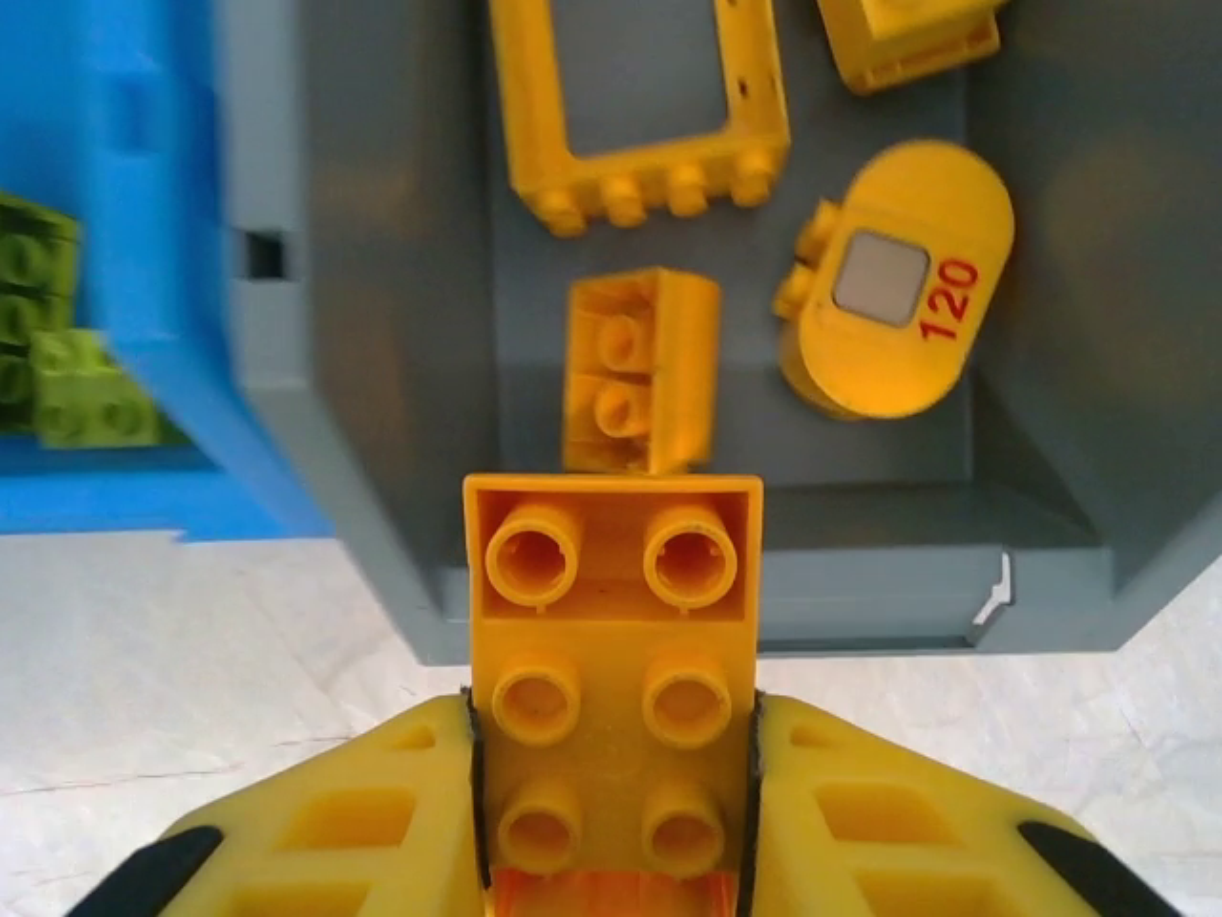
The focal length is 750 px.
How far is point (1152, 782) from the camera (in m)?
0.20
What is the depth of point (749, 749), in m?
0.08
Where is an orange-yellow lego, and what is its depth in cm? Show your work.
Location: (642, 329)
Endpoints: (565, 368), (714, 374)
Size in the image = sqrt((714 - 565)^2 + (374 - 368)^2) = 149 px
Physical size ≈ 3.7 cm
Distance = focal length * physical size / size in the image = 750 * 3.7 / 149 = 18.6 cm
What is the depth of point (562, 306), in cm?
20.6
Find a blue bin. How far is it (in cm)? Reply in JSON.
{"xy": [107, 86], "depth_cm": 10.0}
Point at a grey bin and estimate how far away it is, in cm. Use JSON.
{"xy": [1028, 516], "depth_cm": 16.2}
